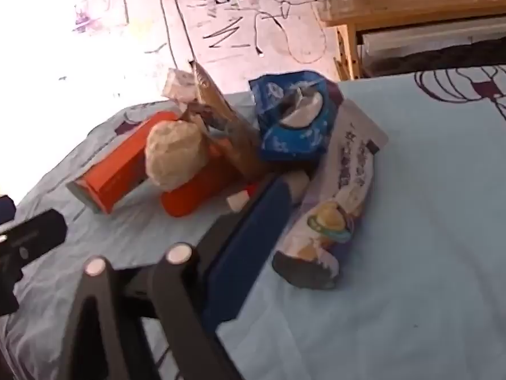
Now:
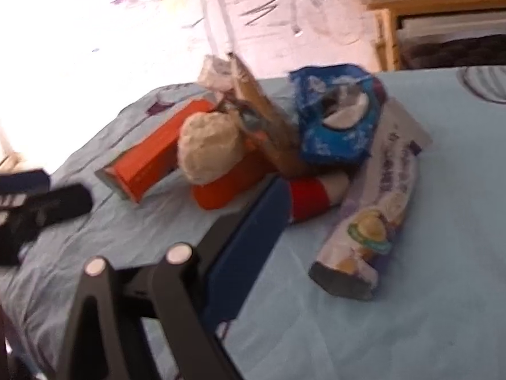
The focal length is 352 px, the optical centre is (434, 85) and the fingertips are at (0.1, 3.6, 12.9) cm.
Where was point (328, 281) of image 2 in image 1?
[291, 272]
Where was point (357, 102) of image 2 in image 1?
[312, 102]
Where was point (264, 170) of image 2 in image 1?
[228, 174]
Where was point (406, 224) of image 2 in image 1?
[365, 216]
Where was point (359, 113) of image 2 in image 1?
[313, 111]
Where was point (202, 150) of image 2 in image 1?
[167, 155]
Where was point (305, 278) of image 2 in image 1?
[270, 271]
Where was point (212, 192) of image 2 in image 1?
[180, 198]
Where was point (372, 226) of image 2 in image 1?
[331, 217]
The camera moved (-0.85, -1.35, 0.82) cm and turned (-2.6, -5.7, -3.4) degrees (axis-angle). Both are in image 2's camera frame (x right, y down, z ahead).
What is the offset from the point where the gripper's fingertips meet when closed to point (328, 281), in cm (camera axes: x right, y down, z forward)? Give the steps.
Match in image 1: (291, 272)
Lens distortion: noticeable, but triangulation still works here
Without the rotation = (291, 272) rotated by (2.6, 5.7, 3.4) degrees = (323, 239)
Parallax in y = 239 - 281 = -42 px
Pixels from centre = 239 - 85 = 154 px
Depth = (focal length * move down - pixels from centre * move ahead) / parallax = (352 * (-1.35) - 154 * 0.82) / (-42) = (-475.2 - 126.28) / (-42) = -601.48 / (-42) = 14.3 cm
Right of the camera: about -5.1 cm
Down from the camera: about 9.3 cm
From the fingertips = (right, down, depth) - fingertips = (-5.1, 9.3, 14.3) - (0.1, 3.6, 12.9) = (-5.2, 5.7, 1.4) cm
Between the fingers? no
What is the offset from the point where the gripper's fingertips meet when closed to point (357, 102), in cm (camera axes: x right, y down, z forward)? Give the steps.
Match in image 1: (312, 102)
Lens distortion: small
Without the rotation = (312, 102) rotated by (2.6, 5.7, 3.4) degrees = (350, 80)
Parallax in y = 80 - 102 = -22 px
Pixels from centre = 80 - 85 = -5 px
Depth = (focal length * move down - pixels from centre * move ahead) / parallax = (352 * (-1.35) - (-5) * 0.82) / (-22) = (-475.2 - (-4.1)) / (-22) = -471.1 / (-22) = 21.4 cm
Right of the camera = (x - centre x) * depth / focal length = (357 - 434) * 21.4 / 352 = -4.7 cm
Down from the camera = (y - centre y) * depth / focal length = (102 - 85) * 21.4 / 352 = 1.0 cm
From the fingertips = (right, down, depth) - fingertips = (-4.7, 1.0, 21.4) - (0.1, 3.6, 12.9) = (-4.8, -2.6, 8.5) cm
Between the fingers? no
